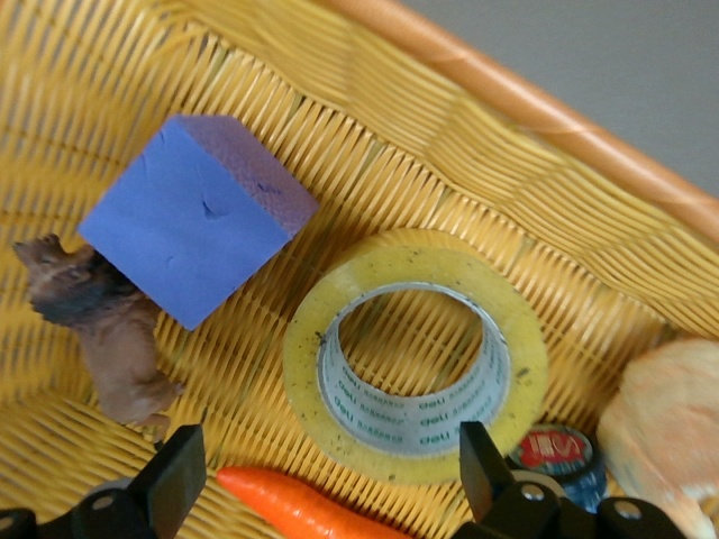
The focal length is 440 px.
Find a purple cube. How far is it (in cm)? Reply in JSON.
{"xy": [206, 207], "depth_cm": 15.6}
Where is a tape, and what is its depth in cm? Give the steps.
Position in the image: (398, 438)
Endpoints: (323, 277), (506, 453)
Span in the image = √((506 - 323)² + (453 - 277)²) = 254 px
Actual span ≈ 11.2 cm
Distance from the camera = focal length × actual span / span in the image = 440 × 11.2 / 254 = 19.4 cm
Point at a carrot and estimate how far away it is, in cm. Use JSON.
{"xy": [300, 513], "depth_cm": 23.7}
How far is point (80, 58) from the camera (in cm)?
17.7
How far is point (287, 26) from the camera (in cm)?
16.0
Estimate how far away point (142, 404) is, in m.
0.196
